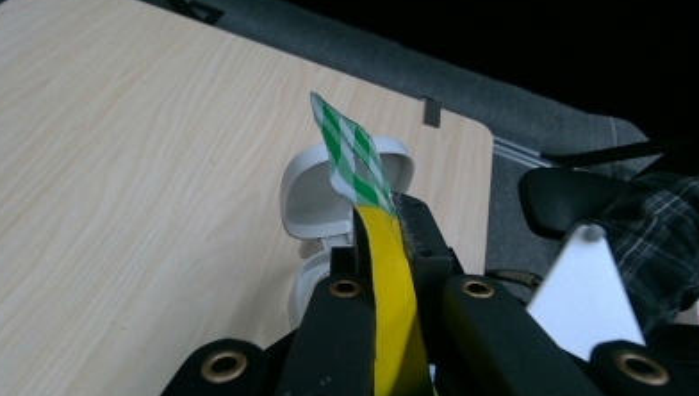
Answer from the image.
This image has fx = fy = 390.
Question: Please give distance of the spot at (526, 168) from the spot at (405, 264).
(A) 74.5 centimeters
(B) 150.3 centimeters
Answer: (B)

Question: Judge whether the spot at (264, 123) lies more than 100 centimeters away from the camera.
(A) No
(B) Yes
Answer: (A)

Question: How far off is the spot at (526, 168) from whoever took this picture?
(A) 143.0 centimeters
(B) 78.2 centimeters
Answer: (A)

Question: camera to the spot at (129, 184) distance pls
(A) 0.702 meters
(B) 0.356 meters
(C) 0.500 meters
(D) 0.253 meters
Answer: (B)

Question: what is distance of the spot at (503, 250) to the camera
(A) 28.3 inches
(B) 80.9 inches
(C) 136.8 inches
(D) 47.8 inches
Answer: (D)

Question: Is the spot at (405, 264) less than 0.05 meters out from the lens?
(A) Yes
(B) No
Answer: (B)

